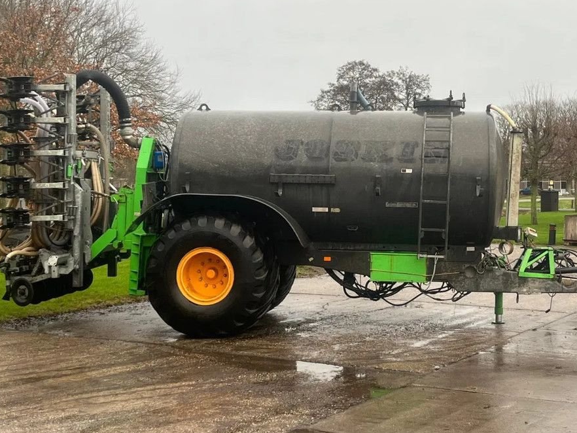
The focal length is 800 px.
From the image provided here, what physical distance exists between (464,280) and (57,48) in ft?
67.7

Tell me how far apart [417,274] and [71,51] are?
73.9 ft

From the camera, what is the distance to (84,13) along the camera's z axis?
32150 mm

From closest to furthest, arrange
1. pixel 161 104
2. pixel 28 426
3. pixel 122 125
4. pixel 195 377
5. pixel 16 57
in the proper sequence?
1. pixel 28 426
2. pixel 195 377
3. pixel 122 125
4. pixel 16 57
5. pixel 161 104

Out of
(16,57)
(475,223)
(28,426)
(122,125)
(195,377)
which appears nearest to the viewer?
(28,426)

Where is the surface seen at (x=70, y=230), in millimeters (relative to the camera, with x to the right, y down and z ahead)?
(-2557, 165, 9444)

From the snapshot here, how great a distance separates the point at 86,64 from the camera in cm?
2822

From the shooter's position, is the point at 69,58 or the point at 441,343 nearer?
the point at 441,343

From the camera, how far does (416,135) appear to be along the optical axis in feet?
28.9

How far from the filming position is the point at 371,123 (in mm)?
8982

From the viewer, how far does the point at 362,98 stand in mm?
9657

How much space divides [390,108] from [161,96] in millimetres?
21910

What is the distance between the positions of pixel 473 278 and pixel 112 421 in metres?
4.59

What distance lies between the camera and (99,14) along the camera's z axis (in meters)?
32.9

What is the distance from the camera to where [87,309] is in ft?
36.3

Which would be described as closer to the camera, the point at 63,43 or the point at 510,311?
the point at 510,311

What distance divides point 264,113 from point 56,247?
116 inches

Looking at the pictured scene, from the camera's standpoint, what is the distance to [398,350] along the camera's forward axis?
828 cm

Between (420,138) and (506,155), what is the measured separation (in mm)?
1518

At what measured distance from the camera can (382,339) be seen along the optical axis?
8993 millimetres

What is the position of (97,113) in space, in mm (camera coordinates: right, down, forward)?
(-2694, -1451, 11282)

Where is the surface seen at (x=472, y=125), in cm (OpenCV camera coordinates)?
(202, -100, 873)

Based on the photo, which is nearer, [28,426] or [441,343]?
[28,426]
